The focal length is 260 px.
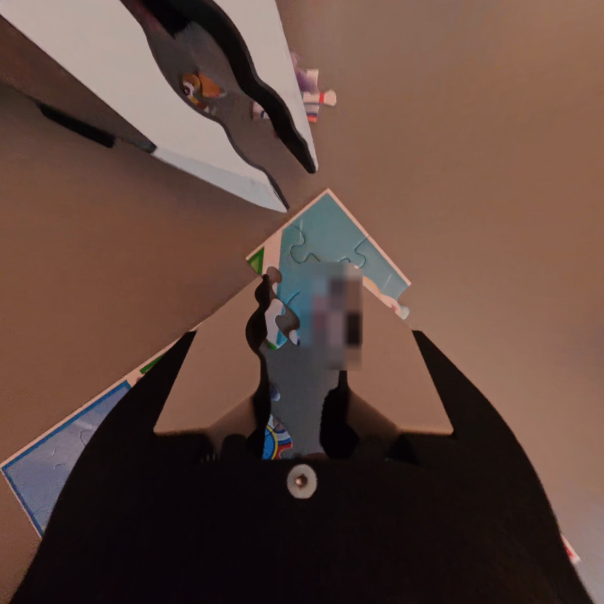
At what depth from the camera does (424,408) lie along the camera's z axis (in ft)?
0.22

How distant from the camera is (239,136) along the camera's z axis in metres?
0.16

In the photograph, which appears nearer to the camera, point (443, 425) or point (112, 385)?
point (443, 425)

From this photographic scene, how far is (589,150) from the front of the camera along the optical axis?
149 millimetres

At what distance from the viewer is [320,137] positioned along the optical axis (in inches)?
6.31

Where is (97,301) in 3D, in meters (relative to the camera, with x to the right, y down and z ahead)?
(-0.130, 0.000, 0.167)

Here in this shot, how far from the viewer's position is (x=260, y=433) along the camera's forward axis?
0.517 feet

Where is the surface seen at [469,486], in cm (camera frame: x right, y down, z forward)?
(3.4, 3.7, 5.2)

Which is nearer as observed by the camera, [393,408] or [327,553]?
[327,553]

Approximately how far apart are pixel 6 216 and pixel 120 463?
0.697ft

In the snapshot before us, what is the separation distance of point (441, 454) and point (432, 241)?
0.13 metres

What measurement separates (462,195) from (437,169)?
0.070ft

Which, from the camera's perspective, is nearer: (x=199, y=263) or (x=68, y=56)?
(x=68, y=56)

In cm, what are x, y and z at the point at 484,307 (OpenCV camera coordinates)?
(10.8, 0.3, 15.2)

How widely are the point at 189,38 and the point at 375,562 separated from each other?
18.4 centimetres

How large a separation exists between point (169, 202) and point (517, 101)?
22.0cm

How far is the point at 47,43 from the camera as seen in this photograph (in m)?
0.07

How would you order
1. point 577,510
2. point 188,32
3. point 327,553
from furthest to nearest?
point 577,510, point 188,32, point 327,553

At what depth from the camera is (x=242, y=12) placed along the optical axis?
89 mm

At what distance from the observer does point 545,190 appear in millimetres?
151

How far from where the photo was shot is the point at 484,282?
15.2 centimetres

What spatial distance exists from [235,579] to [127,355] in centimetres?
16.2

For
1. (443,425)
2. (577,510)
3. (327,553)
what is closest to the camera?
(327,553)
